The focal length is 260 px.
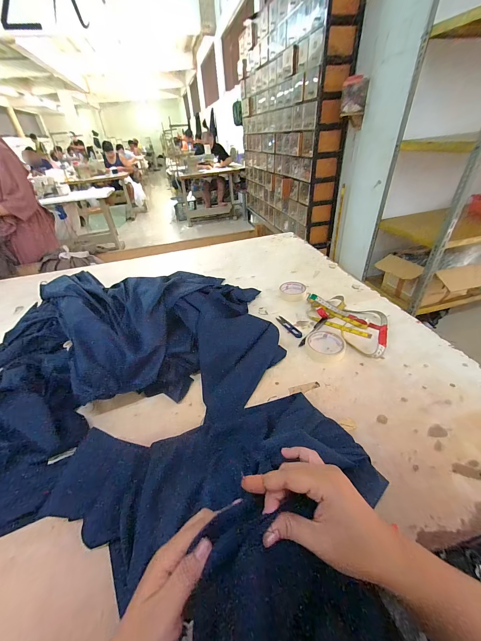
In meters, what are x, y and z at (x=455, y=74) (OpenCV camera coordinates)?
(1.004, -1.151, 1.193)

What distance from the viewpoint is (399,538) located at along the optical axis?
0.221 meters

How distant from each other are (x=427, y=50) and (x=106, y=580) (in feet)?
7.302

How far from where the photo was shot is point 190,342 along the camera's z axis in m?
0.548

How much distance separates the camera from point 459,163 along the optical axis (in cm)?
122.6

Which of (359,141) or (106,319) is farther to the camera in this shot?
(359,141)

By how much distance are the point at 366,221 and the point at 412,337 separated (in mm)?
1561

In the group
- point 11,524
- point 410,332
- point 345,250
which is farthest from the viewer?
point 345,250

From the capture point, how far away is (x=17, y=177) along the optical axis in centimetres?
122.2

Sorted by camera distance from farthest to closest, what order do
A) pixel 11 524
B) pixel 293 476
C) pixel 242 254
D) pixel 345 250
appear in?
pixel 345 250 → pixel 242 254 → pixel 11 524 → pixel 293 476

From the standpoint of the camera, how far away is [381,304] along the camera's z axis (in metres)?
0.709

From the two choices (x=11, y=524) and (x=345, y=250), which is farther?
(x=345, y=250)

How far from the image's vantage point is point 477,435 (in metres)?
0.419

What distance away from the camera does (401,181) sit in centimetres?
153.2

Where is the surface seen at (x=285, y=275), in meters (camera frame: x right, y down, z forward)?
(0.162, -0.163, 0.919)

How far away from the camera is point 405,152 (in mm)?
1460

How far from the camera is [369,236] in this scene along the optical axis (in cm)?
185.0

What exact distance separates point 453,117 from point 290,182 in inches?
50.66

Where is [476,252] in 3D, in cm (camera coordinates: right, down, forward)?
(148.4, -42.8, 160.7)

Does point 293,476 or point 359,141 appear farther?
point 359,141

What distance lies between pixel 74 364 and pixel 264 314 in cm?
47.6

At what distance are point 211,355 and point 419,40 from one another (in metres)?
1.962

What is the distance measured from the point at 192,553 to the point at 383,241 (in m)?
2.003
